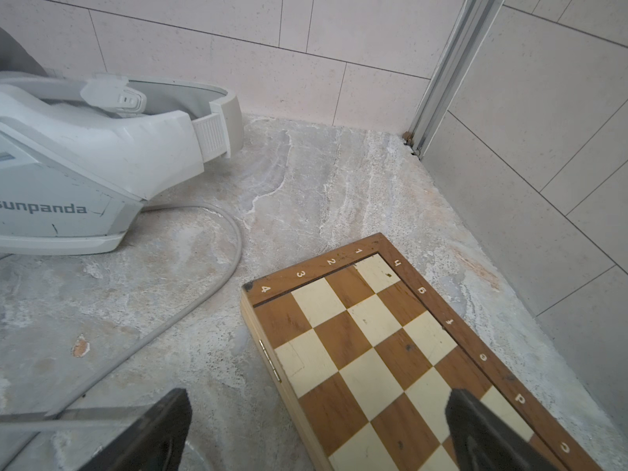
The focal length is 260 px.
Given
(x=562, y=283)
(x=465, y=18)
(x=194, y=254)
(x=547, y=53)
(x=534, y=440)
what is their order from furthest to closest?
(x=465, y=18) → (x=547, y=53) → (x=562, y=283) → (x=194, y=254) → (x=534, y=440)

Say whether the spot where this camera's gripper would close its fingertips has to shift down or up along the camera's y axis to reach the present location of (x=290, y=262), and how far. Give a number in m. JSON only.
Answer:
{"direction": "up", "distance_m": 0.035}

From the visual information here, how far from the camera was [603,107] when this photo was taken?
0.254 m

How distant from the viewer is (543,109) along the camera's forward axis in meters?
0.304

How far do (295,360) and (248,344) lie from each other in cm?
4.5

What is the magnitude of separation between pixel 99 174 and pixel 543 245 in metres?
0.406

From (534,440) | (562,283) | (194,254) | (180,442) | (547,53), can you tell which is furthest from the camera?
(547,53)

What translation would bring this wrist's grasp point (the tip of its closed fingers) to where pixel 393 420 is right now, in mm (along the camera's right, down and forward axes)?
(40, 29, 34)

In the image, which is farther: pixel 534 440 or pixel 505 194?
pixel 505 194

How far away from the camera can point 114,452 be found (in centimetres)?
6.2

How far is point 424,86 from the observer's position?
17.30 inches

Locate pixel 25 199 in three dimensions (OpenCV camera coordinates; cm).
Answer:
(-15.6, -1.8, 14.5)

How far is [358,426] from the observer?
0.395ft

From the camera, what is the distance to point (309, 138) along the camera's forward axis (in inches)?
14.62

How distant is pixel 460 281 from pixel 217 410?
0.223 m

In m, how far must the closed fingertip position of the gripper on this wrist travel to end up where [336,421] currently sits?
0.041

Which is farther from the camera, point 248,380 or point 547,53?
point 547,53

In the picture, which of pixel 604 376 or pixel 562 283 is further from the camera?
pixel 562 283

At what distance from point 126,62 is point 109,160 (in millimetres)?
280

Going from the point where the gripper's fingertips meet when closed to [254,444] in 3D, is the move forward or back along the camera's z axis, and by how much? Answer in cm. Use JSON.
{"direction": "forward", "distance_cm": 4.1}

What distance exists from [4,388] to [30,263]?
0.078 metres

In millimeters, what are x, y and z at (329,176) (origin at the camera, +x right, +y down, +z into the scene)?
(18, -63, 319)

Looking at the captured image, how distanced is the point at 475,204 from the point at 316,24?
1.032 feet

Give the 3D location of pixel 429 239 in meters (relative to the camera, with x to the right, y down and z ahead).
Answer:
(0.122, 0.006, 0.278)

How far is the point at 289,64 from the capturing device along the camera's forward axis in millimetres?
385

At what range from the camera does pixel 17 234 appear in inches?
6.07

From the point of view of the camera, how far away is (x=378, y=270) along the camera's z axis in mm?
190
